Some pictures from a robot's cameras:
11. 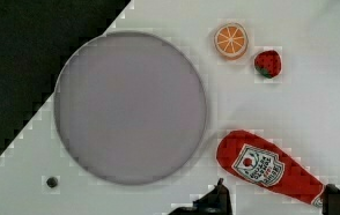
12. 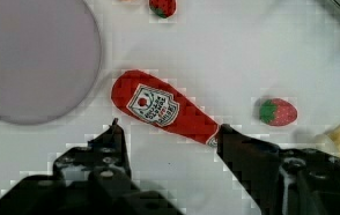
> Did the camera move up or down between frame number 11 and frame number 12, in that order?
down
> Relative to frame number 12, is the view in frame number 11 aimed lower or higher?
higher
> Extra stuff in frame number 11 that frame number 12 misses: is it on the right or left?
left
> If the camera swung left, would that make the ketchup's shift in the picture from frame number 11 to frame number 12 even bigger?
no
